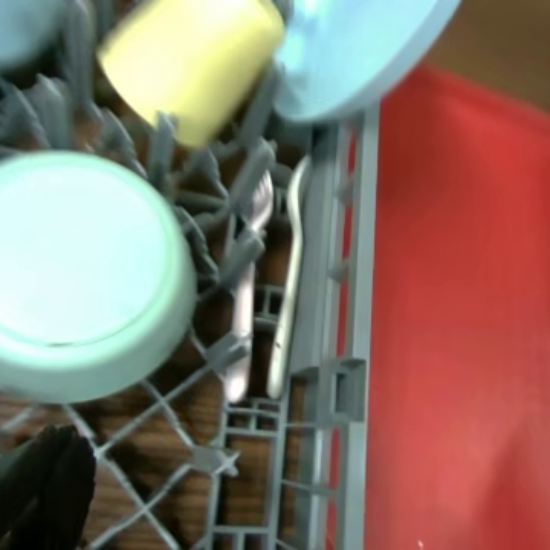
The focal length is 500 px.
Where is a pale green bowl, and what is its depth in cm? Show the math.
Pixel: (55, 275)
Edges: (60, 152), (60, 402)
Apparent span = 402 - 152 = 250 px
Actual span ~ 10.9 cm
Distance = focal length * actual span / apparent span = 500 * 10.9 / 250 = 21.8 cm
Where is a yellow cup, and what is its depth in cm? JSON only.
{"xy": [193, 61], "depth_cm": 25.6}
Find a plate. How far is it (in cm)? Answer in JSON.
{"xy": [361, 55], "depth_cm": 27.6}
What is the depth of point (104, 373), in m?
0.21
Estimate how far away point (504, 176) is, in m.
0.46
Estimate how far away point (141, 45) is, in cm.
25.3
